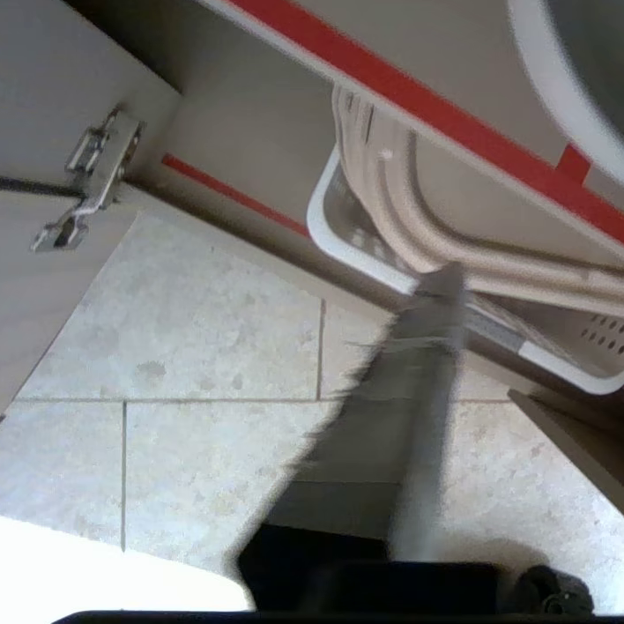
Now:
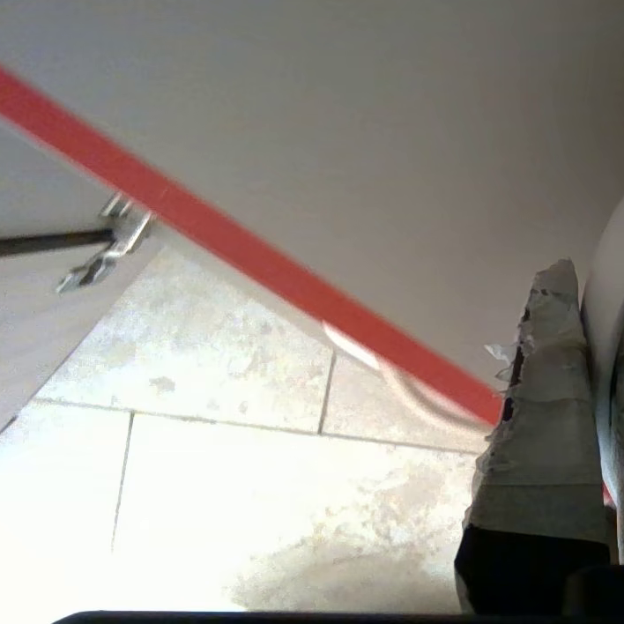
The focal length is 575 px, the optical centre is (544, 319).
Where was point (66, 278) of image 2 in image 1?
[41, 234]
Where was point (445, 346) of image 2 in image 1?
[447, 97]
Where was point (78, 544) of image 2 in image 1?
[88, 544]
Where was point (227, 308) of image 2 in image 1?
[207, 283]
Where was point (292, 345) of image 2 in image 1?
[278, 313]
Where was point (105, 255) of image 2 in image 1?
[77, 213]
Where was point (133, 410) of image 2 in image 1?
[125, 399]
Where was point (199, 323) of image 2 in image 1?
[180, 301]
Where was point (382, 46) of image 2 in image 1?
out of view
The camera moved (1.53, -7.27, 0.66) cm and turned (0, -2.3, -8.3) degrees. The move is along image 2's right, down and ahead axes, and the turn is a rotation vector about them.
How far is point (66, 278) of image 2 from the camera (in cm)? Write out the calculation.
In image 1: (41, 234)
Lens distortion: too large to triangulate
Depth by eye ≈ 37.9 cm
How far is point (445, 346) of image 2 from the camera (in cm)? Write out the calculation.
In image 1: (447, 97)
Lens distortion: small
Corrected for the turn = (447, 97) rotated by (0, 2.3, 8.3) degrees = (503, 88)
Shift in y = 88 − 346 = -258 px
Pixels from centre = 88 − 319 = -231 px
Depth = (focal length × move down − pixels from centre × move ahead) ÷ shift = (575 × (-7.27) − (-231) × 0.66) ÷ (-258) = (-4180.25 − (-152.46)) ÷ (-258) = -4027.79 ÷ (-258) = 15.6 cm
